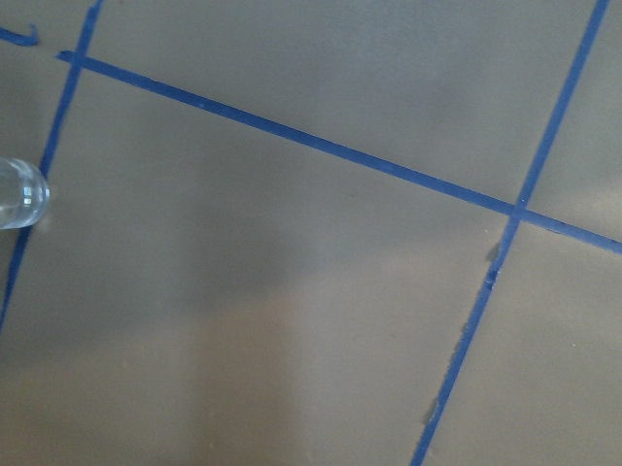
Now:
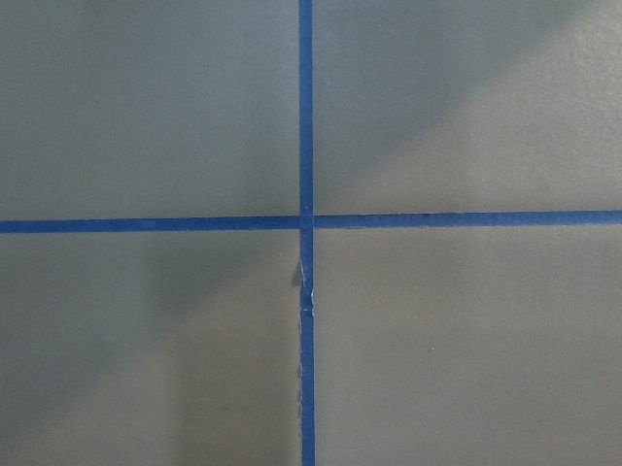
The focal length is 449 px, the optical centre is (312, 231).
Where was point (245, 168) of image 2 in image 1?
[485, 148]
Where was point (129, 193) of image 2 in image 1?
[378, 133]
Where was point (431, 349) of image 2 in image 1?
[572, 345]
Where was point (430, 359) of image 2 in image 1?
[568, 353]
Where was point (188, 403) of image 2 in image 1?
[365, 321]
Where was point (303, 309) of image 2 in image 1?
[486, 281]
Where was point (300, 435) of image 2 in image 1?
[445, 375]
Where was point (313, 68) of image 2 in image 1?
[577, 84]
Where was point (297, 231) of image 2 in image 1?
[507, 217]
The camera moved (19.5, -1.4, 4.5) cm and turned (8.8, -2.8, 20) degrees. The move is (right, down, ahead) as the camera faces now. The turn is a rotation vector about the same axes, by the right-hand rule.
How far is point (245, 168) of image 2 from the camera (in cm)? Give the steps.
In image 1: (485, 148)
Lens distortion: small
With the camera's turn undone = (485, 148) rotated by (-8.8, 2.8, -20) degrees = (478, 158)
Parallax in x = 478 − 245 = 233 px
Pixels from centre = 478 − 312 = 166 px
Depth = (focal length × move right − pixels from centre × move ahead) / parallax = (449 × 19.5 − 166 × 4.5) / 233 = (8755.5 − 747) / 233 = 8008.5 / 233 = 34.4 cm
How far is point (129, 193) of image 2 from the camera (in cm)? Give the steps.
In image 1: (378, 133)
Lens distortion: small
With the camera's turn undone = (378, 133) rotated by (-8.8, 2.8, -20) degrees = (373, 182)
Parallax in x = 373 − 129 = 244 px
Pixels from centre = 373 − 312 = 61 px
Depth = (focal length × move right − pixels from centre × move ahead) / parallax = (449 × 19.5 − 61 × 4.5) / 244 = (8755.5 − 274.5) / 244 = 8481 / 244 = 34.8 cm
